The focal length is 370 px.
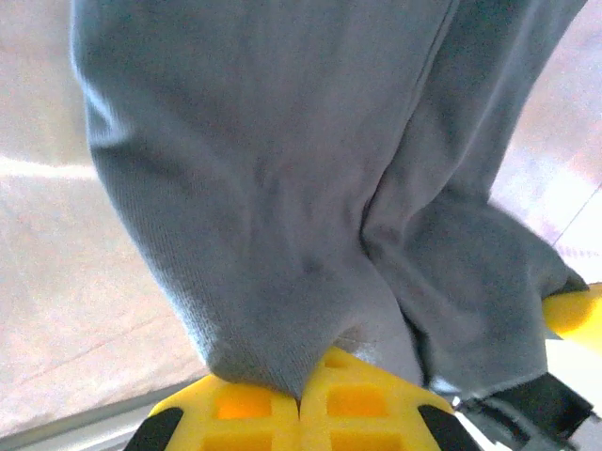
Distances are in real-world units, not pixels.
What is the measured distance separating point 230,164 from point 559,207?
0.483 m

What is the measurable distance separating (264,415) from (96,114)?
0.273 feet

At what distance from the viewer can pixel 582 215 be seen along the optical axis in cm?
55.8

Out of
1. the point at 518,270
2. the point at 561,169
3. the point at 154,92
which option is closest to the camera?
the point at 154,92

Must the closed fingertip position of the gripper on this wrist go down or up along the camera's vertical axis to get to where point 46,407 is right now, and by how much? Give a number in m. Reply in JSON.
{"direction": "down", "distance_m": 0.040}

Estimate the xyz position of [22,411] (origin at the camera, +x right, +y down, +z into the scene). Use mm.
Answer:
(-109, 74, 146)

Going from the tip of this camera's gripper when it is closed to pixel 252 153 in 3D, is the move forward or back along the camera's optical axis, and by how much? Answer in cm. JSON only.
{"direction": "forward", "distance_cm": 3.4}

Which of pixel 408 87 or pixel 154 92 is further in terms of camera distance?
pixel 408 87

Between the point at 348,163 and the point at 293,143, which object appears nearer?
the point at 293,143

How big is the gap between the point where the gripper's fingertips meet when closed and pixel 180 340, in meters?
0.104

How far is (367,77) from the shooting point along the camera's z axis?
14.4cm

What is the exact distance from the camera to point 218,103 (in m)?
0.111

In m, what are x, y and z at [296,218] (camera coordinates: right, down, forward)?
(0.000, -0.003, 0.148)

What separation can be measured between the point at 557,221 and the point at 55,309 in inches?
22.06

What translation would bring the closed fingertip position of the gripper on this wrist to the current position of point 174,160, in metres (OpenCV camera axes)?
(-0.033, -0.053, 0.007)

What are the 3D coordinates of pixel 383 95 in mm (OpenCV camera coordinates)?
(36, -55, 153)

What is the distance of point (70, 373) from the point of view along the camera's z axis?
150 millimetres

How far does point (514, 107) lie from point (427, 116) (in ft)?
0.204

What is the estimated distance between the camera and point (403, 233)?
0.191 m

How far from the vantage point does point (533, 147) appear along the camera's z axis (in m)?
0.296

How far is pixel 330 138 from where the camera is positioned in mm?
147

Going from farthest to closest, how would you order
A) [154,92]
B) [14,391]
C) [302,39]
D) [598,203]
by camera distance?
1. [598,203]
2. [14,391]
3. [302,39]
4. [154,92]

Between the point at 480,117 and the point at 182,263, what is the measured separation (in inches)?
6.22

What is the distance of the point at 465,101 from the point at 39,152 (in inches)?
6.62

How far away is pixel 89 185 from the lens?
0.112 m

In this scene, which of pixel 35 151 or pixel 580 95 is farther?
pixel 580 95

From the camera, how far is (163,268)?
83 mm
